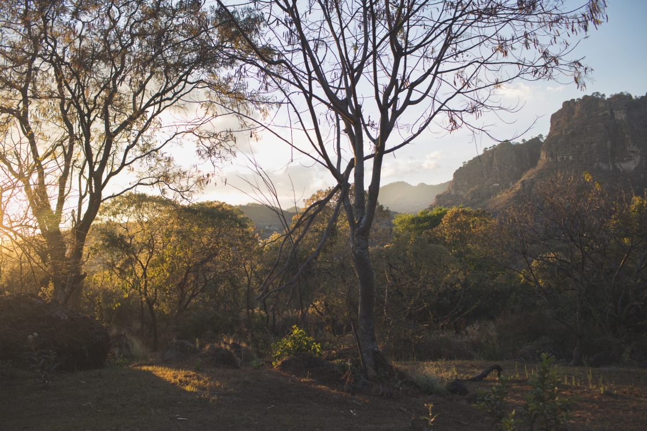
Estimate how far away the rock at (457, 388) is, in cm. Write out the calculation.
Edge pixels: (446, 386), (468, 391)
True size ≈ 33.1 cm
Apparent size = sqrt((468 - 446)^2 + (391 - 386)^2) = 23 px
Focal length ≈ 390 px
Distance from the camera = focal length * true size / apparent size = 390 * 33.1 / 23 = 561.3 cm
